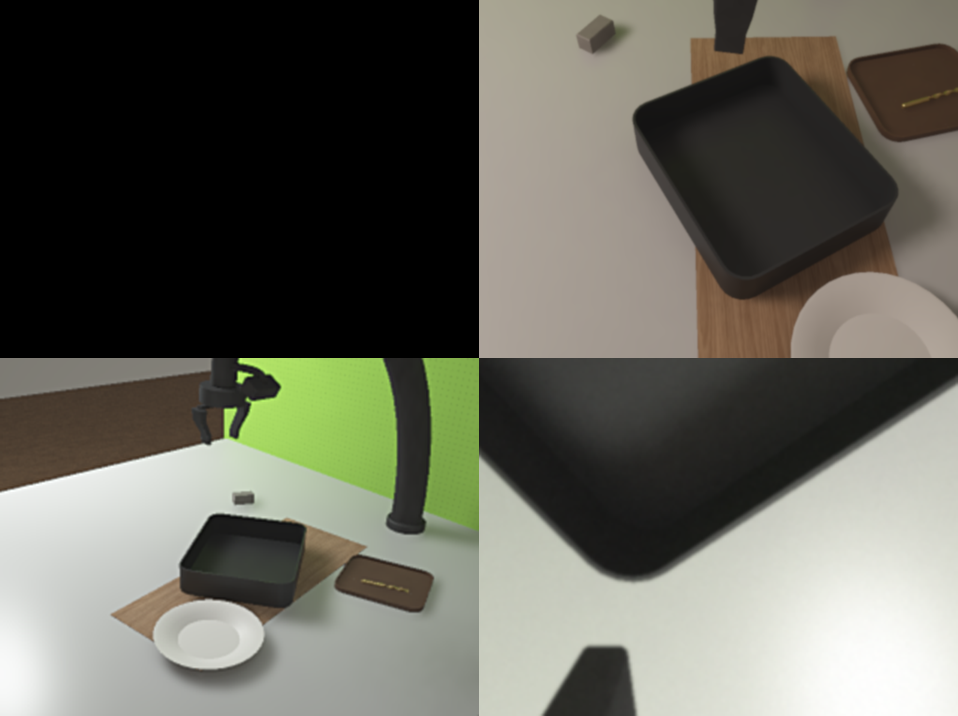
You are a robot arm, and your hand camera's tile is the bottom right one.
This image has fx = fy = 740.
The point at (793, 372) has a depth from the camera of 35.7 centimeters.
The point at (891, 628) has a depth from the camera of 43.3 centimeters.
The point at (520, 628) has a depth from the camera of 45.3 centimeters.
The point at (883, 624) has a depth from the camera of 43.2 centimeters.
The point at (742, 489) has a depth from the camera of 37.2 centimeters.
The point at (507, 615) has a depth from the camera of 44.9 centimeters.
